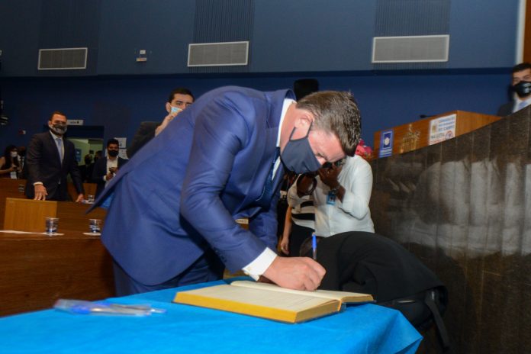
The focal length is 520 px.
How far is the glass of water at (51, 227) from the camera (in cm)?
295.8
